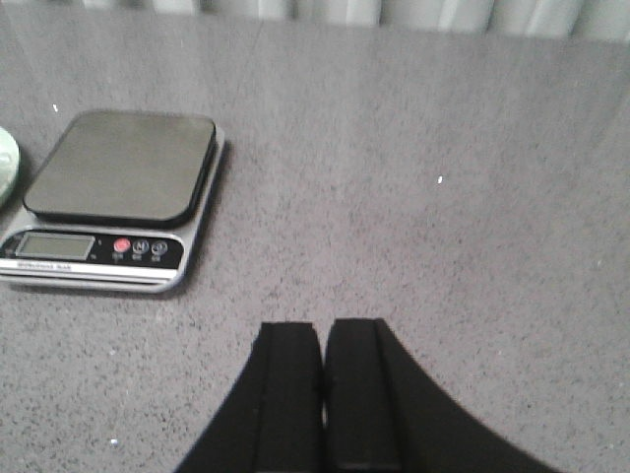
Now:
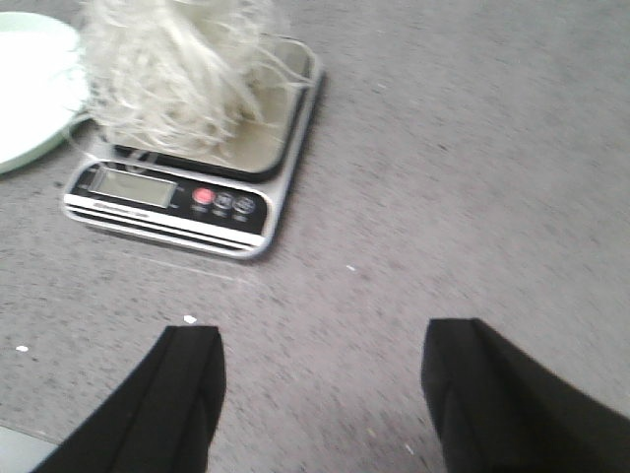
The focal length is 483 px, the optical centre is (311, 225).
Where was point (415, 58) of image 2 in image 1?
[306, 125]
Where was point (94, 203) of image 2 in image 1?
[18, 263]
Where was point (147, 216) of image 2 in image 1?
[68, 268]
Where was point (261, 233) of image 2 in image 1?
[176, 267]
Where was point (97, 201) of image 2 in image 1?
[21, 261]
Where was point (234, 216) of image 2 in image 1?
[150, 257]
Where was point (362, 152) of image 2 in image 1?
[265, 198]
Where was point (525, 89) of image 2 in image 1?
[396, 137]
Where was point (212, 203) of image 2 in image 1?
[129, 250]
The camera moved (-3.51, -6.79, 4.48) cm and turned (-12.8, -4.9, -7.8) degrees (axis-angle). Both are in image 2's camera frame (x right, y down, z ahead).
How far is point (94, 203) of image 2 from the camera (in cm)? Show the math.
In image 1: (18, 263)
Lens distortion: small
With the camera's turn undone = (18, 263) rotated by (12.8, 4.9, 7.8) degrees = (73, 119)
Disparity in y = 119 − 203 = -84 px
Pixels from centre = 119 − 225 = -106 px
Depth = (focal length × move down − pixels from centre × move ahead) ÷ disparity = (483 × (-6.79) − (-106) × 4.48) ÷ (-84) = (-3279.57 − (-474.88)) ÷ (-84) = -2804.69 ÷ (-84) = 33.4 cm
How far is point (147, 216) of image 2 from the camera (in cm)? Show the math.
In image 1: (68, 268)
Lens distortion: small
With the camera's turn undone = (68, 268) rotated by (12.8, 4.9, 7.8) degrees = (119, 130)
Disparity in y = 130 − 216 = -86 px
Pixels from centre = 130 − 225 = -95 px
Depth = (focal length × move down − pixels from centre × move ahead) ÷ disparity = (483 × (-6.79) − (-95) × 4.48) ÷ (-86) = (-3279.57 − (-425.6)) ÷ (-86) = -2853.97 ÷ (-86) = 33.2 cm
